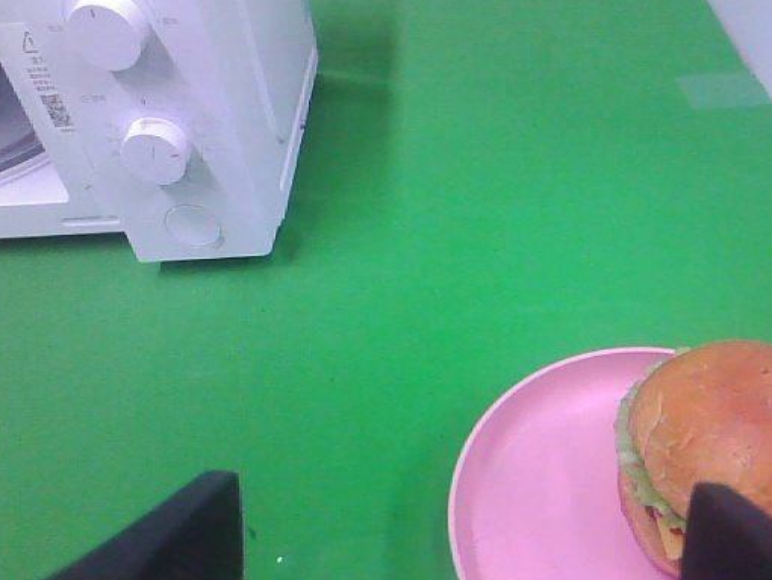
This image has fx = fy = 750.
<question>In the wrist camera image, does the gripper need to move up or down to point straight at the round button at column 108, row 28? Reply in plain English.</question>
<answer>Move up in the image.</answer>
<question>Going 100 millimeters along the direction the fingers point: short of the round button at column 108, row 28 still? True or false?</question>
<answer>true</answer>
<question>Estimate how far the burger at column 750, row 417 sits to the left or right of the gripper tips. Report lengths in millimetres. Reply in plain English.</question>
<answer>120 millimeters to the right, approximately.</answer>
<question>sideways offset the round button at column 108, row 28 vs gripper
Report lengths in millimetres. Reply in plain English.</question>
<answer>Maybe 175 millimeters to the left.</answer>
